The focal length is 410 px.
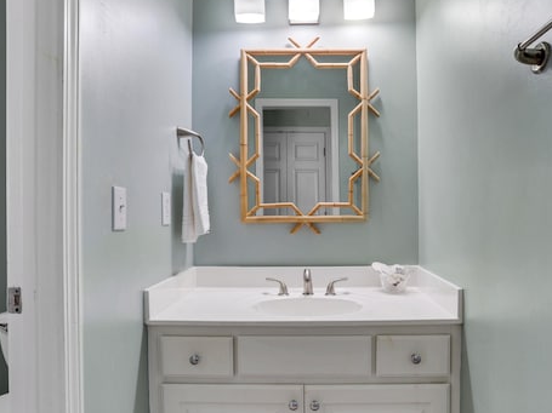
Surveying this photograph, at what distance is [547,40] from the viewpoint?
30.5 inches

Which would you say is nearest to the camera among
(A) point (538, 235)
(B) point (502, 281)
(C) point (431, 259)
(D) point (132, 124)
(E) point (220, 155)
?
(A) point (538, 235)

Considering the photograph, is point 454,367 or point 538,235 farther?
point 454,367

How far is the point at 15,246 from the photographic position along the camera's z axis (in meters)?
0.91

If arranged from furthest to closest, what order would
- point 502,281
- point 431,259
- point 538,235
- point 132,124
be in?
point 431,259 → point 132,124 → point 502,281 → point 538,235

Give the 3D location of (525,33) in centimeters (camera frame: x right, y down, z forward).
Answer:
(54, -38, 87)

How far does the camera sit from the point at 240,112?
75.5 inches

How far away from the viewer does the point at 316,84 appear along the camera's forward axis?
1.90 meters

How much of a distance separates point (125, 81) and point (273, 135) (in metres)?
0.79

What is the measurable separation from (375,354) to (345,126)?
103 centimetres

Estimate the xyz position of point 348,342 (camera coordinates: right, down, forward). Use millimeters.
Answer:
(239, 444, 1307)

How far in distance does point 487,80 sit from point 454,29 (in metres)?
0.37

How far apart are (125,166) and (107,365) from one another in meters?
0.55

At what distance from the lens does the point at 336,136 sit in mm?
1880

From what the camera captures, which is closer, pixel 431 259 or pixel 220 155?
pixel 431 259

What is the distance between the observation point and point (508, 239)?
37.0 inches

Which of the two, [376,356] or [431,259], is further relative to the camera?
[431,259]

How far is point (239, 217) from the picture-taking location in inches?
75.7

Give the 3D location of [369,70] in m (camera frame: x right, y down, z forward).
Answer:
(0.44, -0.63, 1.89)

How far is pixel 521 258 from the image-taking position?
88 cm

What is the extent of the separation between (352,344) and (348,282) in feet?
1.82

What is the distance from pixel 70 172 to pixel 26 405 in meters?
0.51

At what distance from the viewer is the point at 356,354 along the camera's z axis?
1.30m
